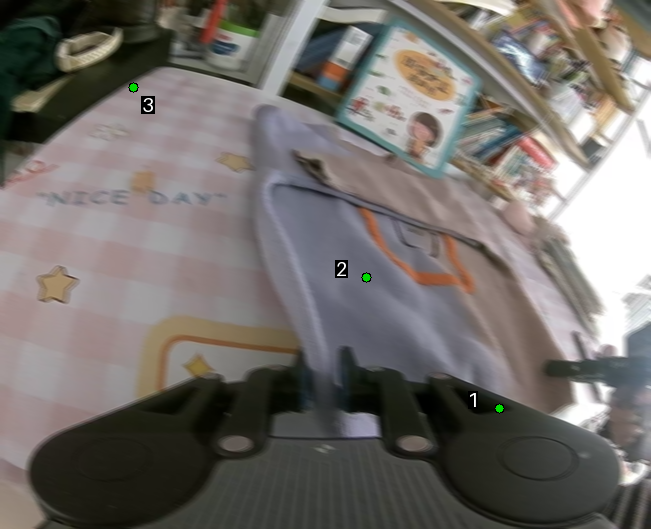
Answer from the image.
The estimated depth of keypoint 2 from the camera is 8.8 in.
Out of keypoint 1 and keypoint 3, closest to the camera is keypoint 1.
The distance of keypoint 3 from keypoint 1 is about 19.1 in.
